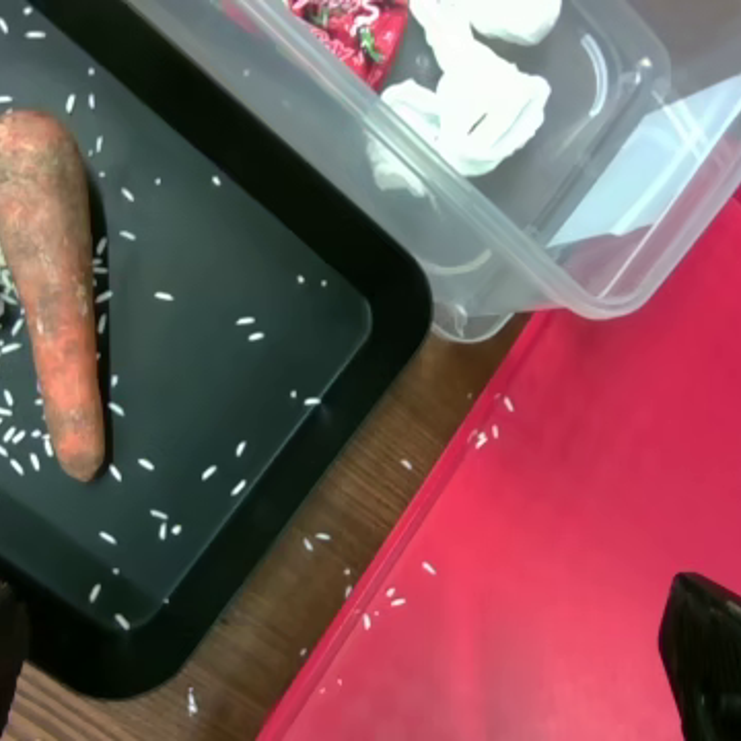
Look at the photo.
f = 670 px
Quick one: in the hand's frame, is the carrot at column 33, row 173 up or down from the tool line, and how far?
up by 1.4 inches
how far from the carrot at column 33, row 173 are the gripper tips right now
7.3 inches
